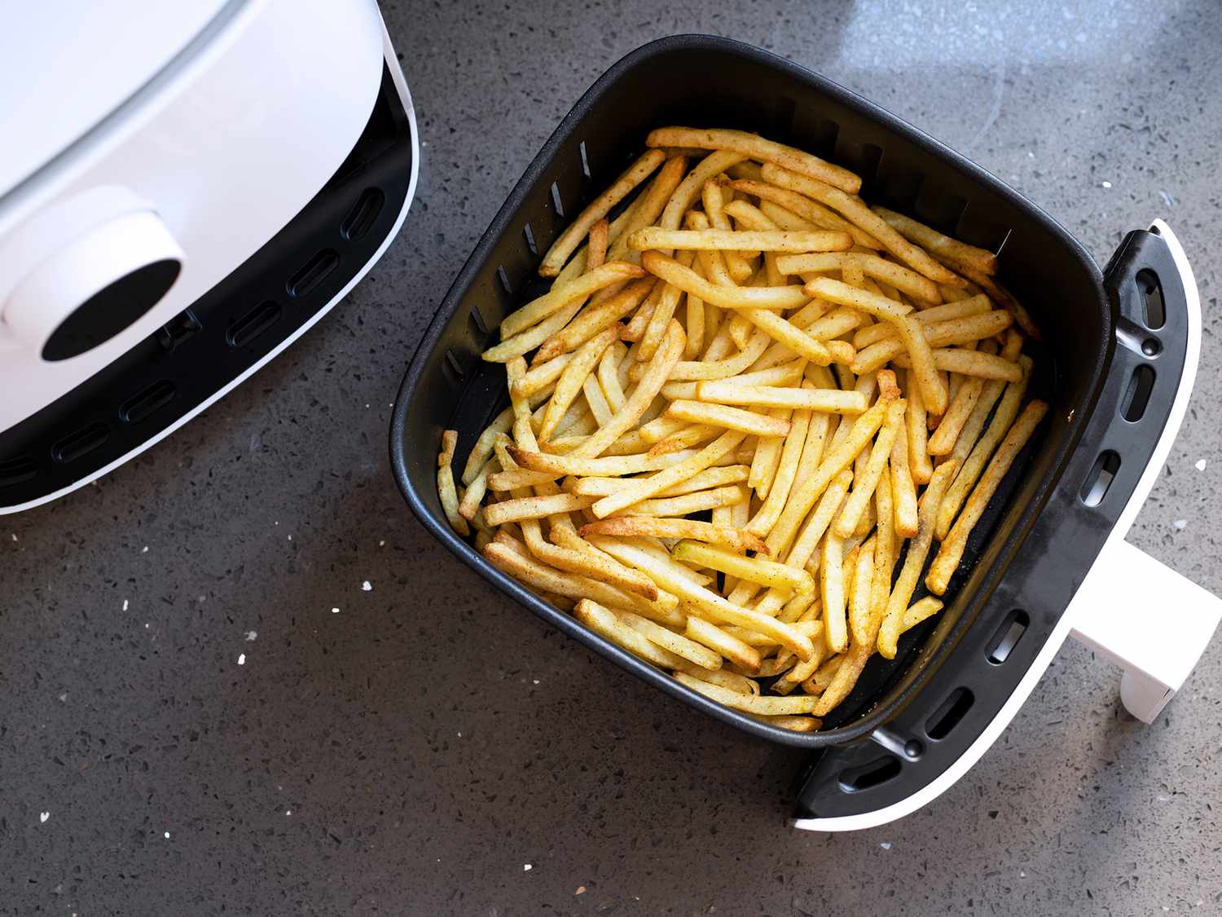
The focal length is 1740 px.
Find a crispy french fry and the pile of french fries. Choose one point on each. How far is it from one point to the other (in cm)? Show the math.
Crispy french fry: at (740, 241), depth: about 70.0 cm
Pile of french fries: at (745, 421), depth: about 69.6 cm
Difference across the image: about 7.3 cm
Depth difference = 70.0 - 69.6 = 0.4 cm
Straight-line distance = sqrt(difference across the image^2 + depth difference^2) = sqrt(7.3^2 + 0.4^2) = 7.3 cm
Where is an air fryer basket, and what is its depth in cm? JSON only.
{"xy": [1031, 494], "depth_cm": 69.3}
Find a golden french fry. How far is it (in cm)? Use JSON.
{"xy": [706, 597], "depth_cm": 68.9}
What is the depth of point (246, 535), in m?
0.786
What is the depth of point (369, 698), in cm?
77.1
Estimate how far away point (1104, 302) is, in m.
0.677
